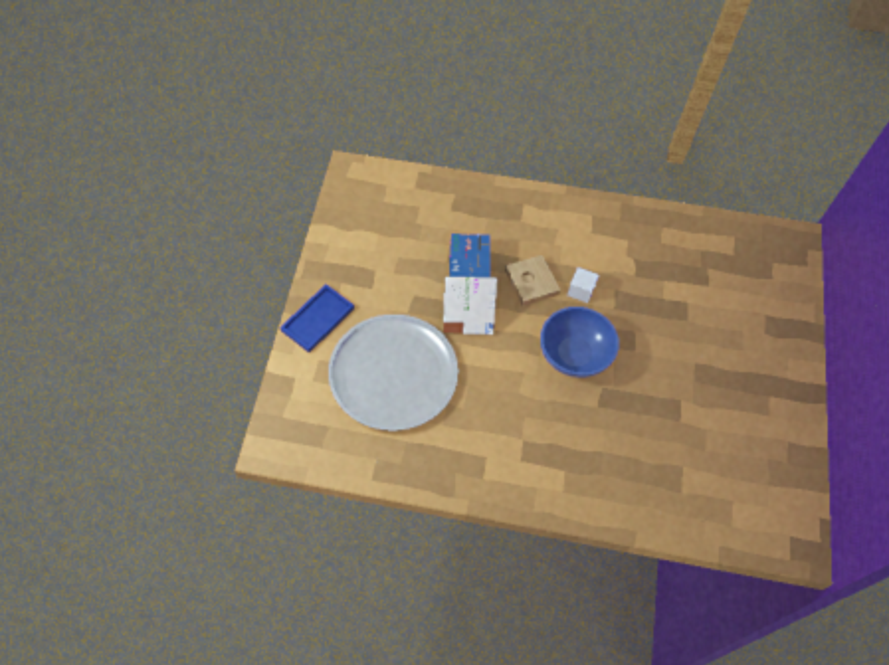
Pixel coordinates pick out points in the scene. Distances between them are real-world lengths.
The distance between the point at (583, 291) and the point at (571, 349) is 8.8 cm.
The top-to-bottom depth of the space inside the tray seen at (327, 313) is 0.8 cm.
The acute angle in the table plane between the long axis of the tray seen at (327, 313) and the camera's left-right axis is 51°.
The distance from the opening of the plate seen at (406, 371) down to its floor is 1.1 cm.
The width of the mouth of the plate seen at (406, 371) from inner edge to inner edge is 17.1 cm.
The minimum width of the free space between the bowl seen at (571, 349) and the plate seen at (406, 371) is 11.8 cm.
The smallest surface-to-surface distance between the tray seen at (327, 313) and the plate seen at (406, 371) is 2.3 cm.
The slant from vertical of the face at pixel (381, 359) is 90°.
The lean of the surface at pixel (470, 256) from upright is 90°.
